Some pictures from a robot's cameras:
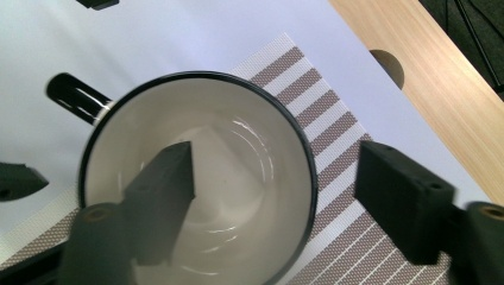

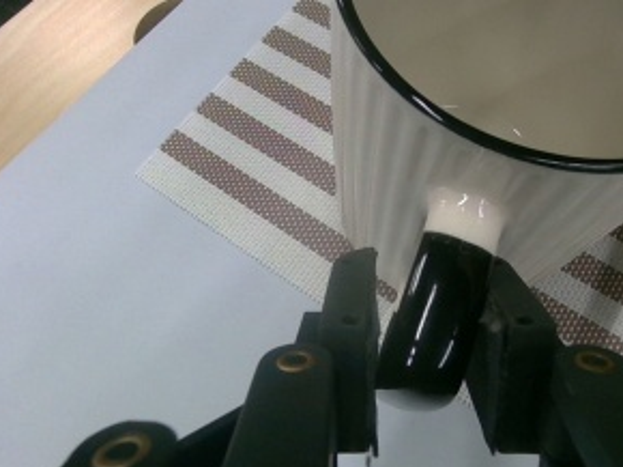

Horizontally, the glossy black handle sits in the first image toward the left.
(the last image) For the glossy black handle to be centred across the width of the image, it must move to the left.
